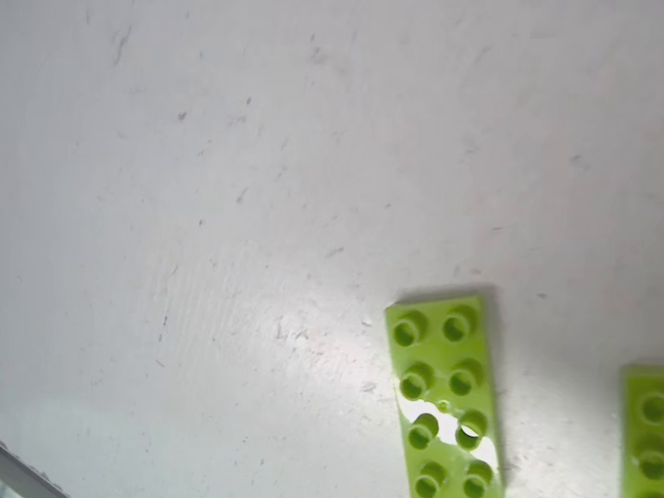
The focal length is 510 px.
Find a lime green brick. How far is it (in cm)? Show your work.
Pixel: (435, 332)
Edge pixels: (398, 410), (494, 397)
Span in the image = √((494 − 398)² + (410 − 397)²) = 97 px
Physical span ≈ 3.1 cm
Depth = focal length × physical span / span in the image = 510 × 3.1 / 97 = 16.3 cm
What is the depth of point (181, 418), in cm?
20.2
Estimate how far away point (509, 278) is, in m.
0.158
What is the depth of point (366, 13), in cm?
15.9
